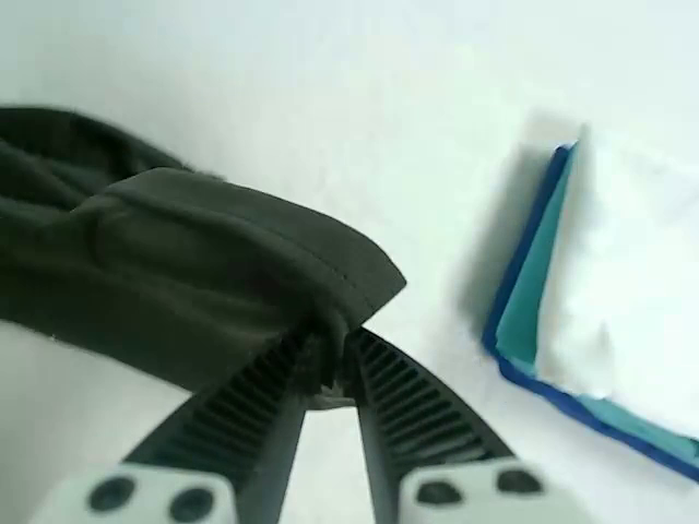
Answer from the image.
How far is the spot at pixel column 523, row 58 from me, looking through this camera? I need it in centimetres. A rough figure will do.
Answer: Roughly 29 cm.
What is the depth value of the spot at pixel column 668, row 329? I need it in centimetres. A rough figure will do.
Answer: Roughly 23 cm.
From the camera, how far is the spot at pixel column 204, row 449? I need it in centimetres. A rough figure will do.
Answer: Roughly 9 cm.
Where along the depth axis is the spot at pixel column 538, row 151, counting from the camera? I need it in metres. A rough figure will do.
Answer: Roughly 0.29 m.
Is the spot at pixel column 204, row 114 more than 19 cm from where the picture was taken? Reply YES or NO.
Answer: YES.
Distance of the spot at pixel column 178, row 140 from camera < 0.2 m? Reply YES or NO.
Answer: NO.
